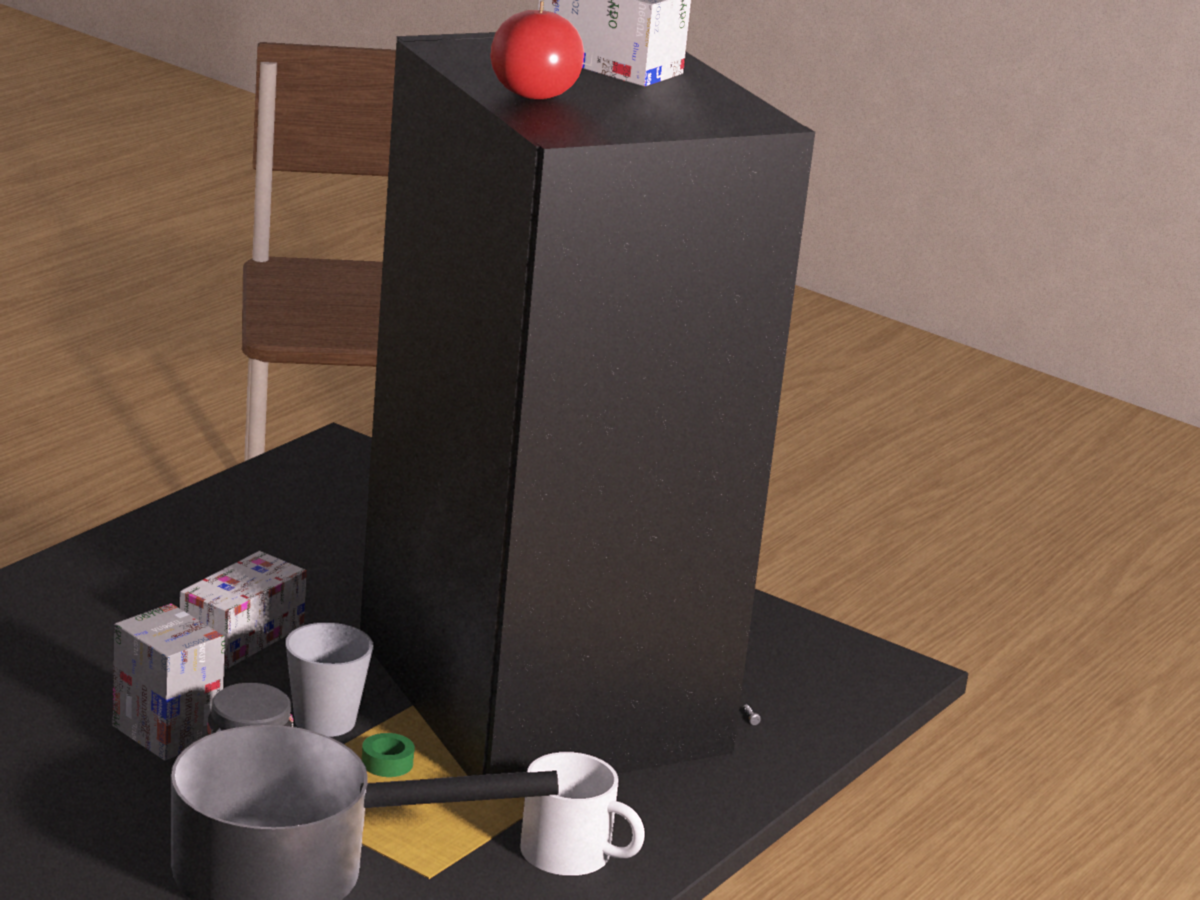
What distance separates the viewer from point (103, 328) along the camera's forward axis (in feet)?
18.012

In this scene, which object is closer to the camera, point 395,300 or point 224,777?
point 224,777

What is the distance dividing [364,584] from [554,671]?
0.330m

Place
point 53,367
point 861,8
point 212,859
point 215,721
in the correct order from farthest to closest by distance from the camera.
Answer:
1. point 861,8
2. point 53,367
3. point 215,721
4. point 212,859

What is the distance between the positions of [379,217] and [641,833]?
404.0 cm

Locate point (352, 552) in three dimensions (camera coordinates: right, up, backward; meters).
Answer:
(-0.273, -0.113, -2.907)

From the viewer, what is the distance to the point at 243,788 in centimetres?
239.4

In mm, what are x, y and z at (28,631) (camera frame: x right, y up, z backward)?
(-581, -184, -2683)

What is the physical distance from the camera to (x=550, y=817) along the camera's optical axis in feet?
7.719

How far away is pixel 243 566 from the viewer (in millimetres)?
2711

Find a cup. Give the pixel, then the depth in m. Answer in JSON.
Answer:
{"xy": [327, 675], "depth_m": 2.510}

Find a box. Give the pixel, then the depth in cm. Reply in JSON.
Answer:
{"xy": [165, 679], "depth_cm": 244.9}

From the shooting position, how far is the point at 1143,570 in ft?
16.091

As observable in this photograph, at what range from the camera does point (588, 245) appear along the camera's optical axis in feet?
7.450

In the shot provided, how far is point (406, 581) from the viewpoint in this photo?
2596 millimetres

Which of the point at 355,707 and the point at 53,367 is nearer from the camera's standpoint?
the point at 355,707

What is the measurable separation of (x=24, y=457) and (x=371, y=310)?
2.731 ft

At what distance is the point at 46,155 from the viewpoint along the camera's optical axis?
6.435 metres

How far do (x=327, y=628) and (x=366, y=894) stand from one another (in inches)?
13.52
